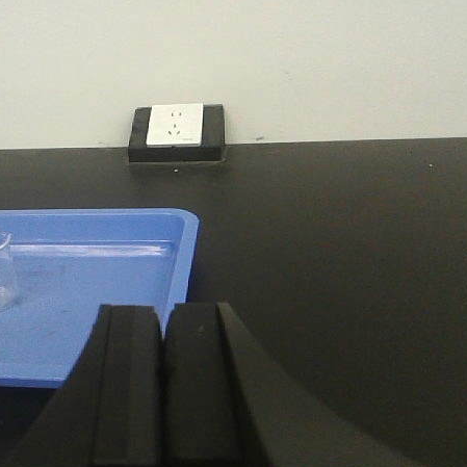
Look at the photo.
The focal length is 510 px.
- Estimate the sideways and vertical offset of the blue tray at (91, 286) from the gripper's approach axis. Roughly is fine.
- left 0.06m, down 0.17m
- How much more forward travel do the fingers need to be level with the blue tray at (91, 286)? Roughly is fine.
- 0.31m
